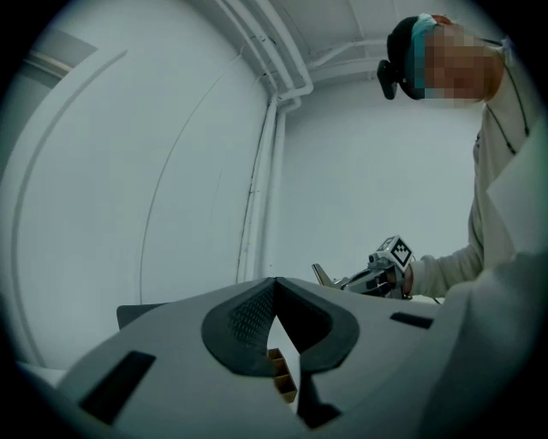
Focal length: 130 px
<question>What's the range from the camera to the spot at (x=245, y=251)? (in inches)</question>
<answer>About 29.3 in.</answer>
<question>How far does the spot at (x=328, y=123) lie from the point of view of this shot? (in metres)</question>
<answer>About 1.183 m.</answer>
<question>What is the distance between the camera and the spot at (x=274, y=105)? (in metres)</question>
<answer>About 1.079 m.</answer>
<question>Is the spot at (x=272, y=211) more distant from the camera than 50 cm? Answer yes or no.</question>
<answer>Yes.</answer>
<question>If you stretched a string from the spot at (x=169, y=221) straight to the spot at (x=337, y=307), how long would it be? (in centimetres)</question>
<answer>About 57.7 cm.</answer>
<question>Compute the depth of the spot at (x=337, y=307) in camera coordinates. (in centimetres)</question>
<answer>About 5.2 cm.</answer>
